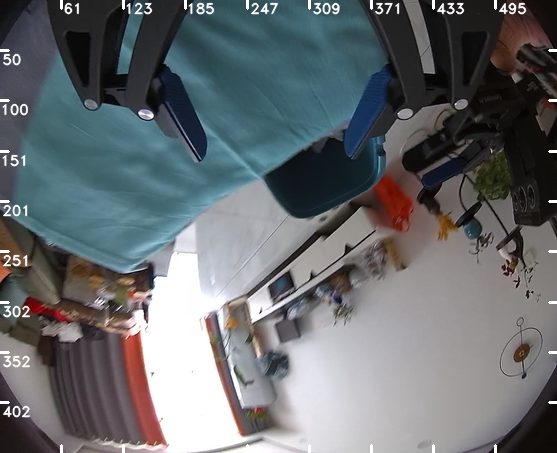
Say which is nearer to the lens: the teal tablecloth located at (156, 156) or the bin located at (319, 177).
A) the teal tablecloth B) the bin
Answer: A
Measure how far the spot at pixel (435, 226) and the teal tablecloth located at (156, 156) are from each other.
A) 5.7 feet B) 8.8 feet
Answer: A
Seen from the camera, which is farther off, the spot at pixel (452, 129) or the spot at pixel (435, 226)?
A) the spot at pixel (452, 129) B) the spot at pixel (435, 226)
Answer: B
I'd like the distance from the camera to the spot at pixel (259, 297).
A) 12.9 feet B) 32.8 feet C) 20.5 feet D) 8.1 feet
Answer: D
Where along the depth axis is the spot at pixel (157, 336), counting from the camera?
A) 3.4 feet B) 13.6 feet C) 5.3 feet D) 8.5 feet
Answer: D
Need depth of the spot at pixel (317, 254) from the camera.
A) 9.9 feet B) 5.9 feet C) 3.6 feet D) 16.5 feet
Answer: B
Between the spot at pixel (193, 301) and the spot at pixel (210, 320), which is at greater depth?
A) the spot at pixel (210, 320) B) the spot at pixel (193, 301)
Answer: A
